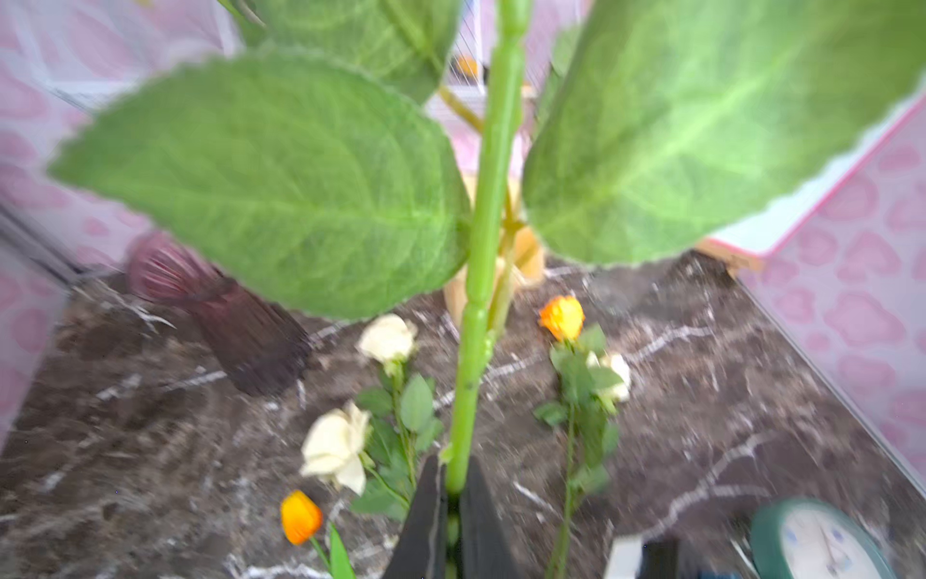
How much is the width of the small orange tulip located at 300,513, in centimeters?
4.7 cm wide.
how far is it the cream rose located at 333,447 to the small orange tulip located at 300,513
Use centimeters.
Close to 6.7 cm.
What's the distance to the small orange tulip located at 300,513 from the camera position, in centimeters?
Maybe 34.4 cm.
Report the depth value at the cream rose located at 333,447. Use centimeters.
Around 36.1 cm.
